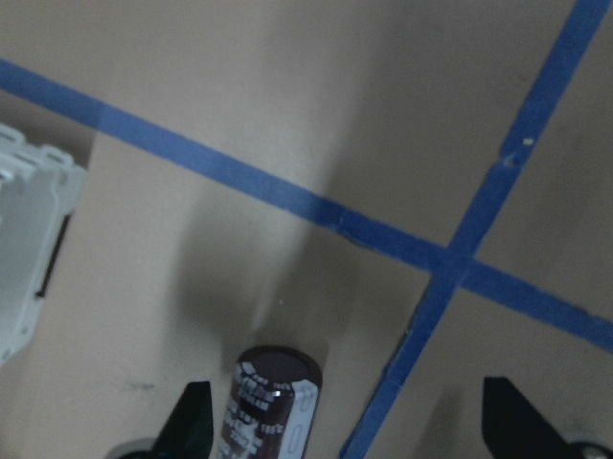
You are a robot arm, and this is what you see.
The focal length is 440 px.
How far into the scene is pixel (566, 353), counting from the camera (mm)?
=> Roughly 165 millimeters from the viewpoint.
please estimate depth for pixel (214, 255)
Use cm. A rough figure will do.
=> Its depth is about 16 centimeters.
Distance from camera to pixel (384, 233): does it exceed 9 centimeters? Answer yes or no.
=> Yes
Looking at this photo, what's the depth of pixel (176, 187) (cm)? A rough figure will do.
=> Somewhere near 16 centimeters.
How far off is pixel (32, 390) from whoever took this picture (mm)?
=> Looks like 180 millimeters.
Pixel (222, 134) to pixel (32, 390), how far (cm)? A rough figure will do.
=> It comes to 13 centimeters.
